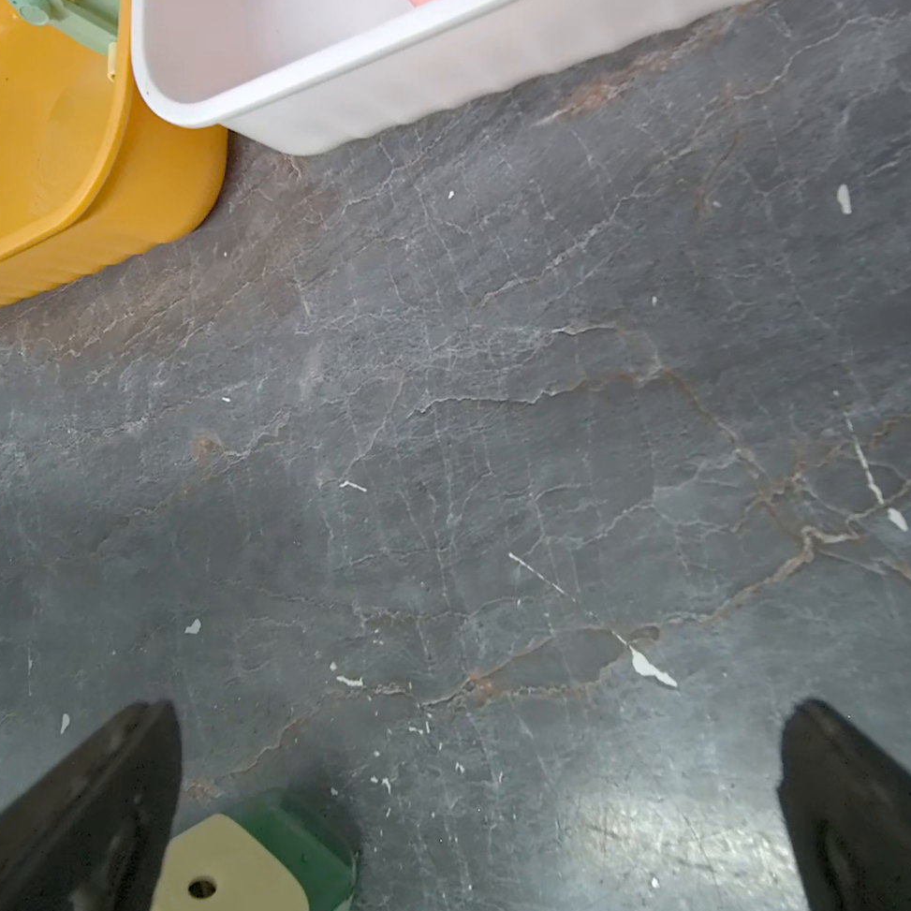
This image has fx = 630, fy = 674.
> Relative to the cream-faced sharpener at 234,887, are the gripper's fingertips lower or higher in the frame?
higher
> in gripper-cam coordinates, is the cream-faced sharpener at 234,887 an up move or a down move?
down
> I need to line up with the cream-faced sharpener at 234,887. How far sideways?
8.3 centimeters left
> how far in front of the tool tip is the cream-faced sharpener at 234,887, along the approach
5.5 centimeters
